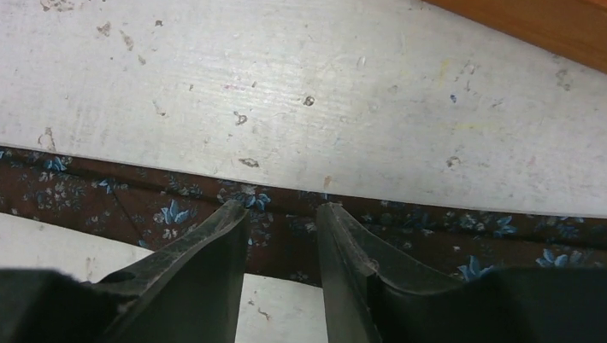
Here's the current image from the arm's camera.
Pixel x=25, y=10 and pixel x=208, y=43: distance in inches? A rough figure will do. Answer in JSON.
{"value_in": 5}
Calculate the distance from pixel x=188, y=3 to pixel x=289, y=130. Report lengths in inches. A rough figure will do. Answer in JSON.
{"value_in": 3}
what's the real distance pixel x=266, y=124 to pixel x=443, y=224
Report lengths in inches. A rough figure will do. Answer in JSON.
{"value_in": 4}
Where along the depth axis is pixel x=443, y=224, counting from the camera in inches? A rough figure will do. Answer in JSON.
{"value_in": 7}
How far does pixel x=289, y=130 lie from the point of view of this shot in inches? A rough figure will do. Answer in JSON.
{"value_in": 8}
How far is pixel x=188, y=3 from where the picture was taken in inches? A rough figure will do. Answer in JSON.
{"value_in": 8}
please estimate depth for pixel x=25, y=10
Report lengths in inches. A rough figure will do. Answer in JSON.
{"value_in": 8}
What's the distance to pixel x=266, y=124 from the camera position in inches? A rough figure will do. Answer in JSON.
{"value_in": 8}
